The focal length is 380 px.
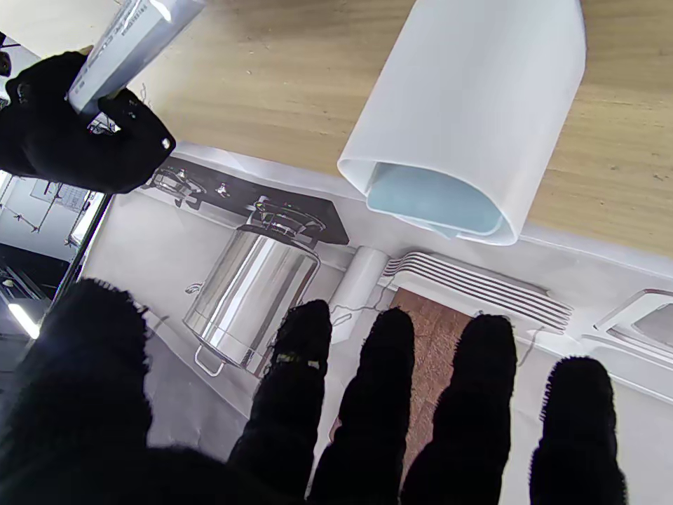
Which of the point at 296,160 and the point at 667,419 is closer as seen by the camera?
the point at 667,419

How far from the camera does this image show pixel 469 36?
175mm

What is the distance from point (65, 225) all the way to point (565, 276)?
5590 millimetres

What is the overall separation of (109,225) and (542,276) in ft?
3.58

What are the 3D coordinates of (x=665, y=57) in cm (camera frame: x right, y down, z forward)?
(16.6, -9.8, 19.2)

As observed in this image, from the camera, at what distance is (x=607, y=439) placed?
10.1cm

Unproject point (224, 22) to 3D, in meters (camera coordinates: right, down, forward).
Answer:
(-0.100, -0.206, 0.351)

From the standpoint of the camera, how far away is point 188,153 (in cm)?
100.0

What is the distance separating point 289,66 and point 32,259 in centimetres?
572.0

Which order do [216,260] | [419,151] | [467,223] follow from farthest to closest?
[216,260], [467,223], [419,151]

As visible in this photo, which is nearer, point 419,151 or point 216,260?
point 419,151

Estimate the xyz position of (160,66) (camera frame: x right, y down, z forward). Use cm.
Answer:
(-24.3, -25.6, 53.9)

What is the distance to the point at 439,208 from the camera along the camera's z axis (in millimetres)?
208

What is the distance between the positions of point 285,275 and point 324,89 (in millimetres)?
393

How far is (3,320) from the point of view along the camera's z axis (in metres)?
3.93

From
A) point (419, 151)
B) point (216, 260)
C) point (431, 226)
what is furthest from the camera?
point (216, 260)

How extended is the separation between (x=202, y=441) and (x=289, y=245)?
0.39m

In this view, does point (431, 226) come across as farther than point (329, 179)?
No

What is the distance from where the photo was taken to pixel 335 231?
27.24 inches

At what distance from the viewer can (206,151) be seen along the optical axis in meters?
0.96

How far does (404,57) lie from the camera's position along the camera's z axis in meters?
0.19

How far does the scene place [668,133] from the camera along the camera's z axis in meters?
0.24

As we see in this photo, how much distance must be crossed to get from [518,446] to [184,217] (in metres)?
0.83
